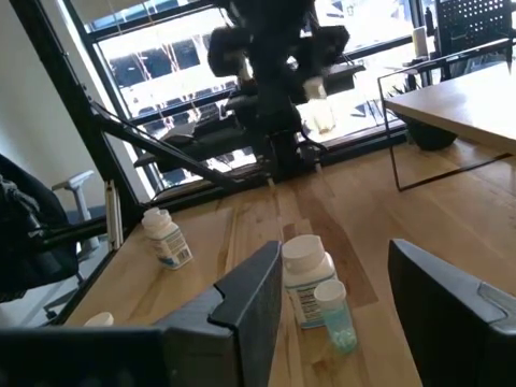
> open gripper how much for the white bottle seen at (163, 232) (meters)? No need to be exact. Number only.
0.04
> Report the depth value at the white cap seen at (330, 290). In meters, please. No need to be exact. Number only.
0.29
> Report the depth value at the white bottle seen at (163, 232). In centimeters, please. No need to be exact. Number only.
50
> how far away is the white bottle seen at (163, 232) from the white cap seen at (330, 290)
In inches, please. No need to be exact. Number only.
12
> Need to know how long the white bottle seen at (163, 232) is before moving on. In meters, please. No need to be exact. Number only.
0.10
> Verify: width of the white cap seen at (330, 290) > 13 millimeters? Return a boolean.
True
